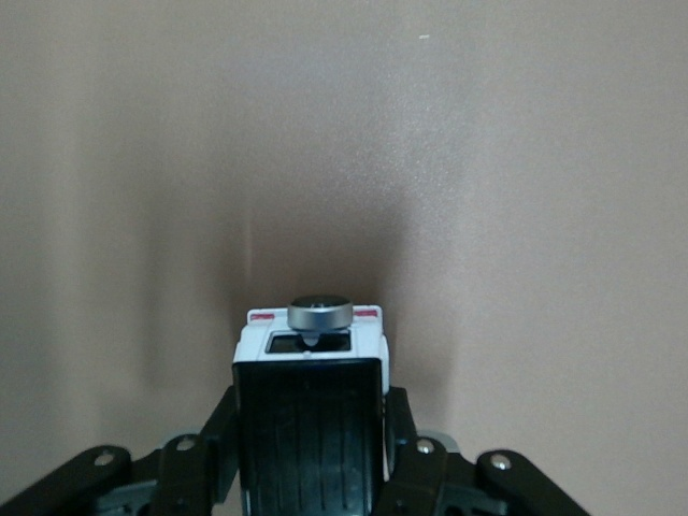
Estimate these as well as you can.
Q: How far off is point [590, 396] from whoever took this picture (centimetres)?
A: Its depth is about 17 cm.
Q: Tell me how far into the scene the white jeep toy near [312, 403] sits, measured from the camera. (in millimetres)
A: The camera is 128 mm from the white jeep toy near [312, 403].
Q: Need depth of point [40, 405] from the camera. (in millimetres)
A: 167 mm.
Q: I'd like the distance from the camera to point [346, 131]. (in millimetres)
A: I'd say 156 mm.
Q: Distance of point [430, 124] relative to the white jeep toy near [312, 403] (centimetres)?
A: Roughly 11 cm in a straight line.
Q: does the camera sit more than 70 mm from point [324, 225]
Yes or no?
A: yes
